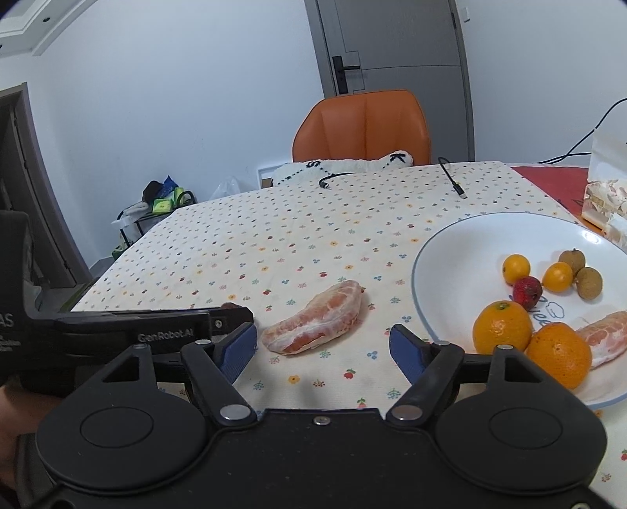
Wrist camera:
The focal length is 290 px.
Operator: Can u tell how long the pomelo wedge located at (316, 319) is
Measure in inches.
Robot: 3.2 inches
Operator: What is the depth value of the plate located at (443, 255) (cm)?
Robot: 22.1 centimetres
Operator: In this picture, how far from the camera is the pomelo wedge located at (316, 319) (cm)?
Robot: 20.5 centimetres
